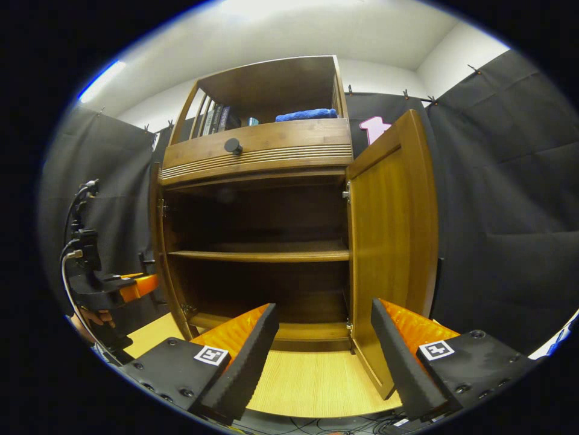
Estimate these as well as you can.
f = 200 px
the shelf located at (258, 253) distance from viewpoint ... 54 centimeters
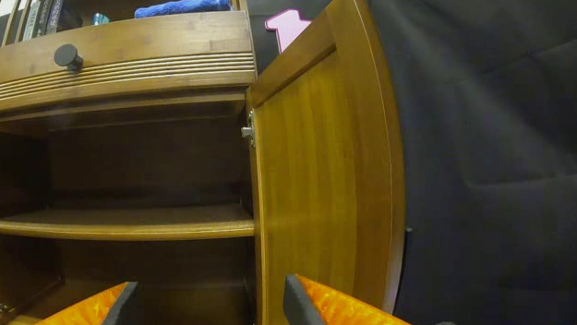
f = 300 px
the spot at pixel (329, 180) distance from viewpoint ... 22 centimeters
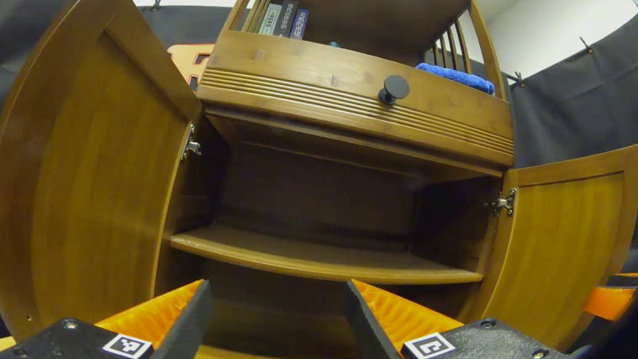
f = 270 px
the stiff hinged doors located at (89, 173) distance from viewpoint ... 15 centimeters
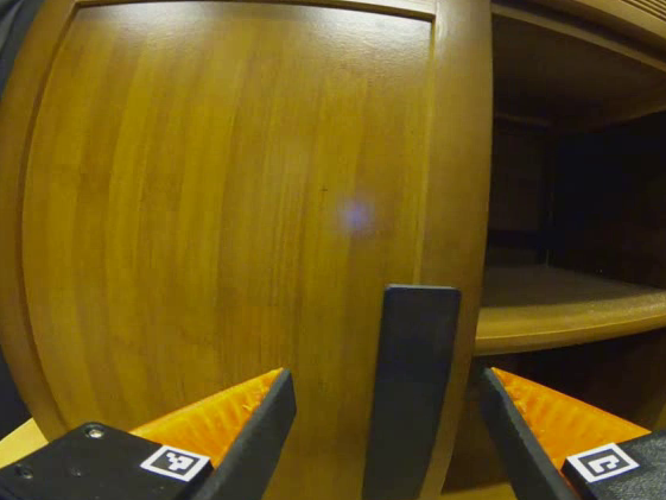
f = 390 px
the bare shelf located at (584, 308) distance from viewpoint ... 25 centimeters
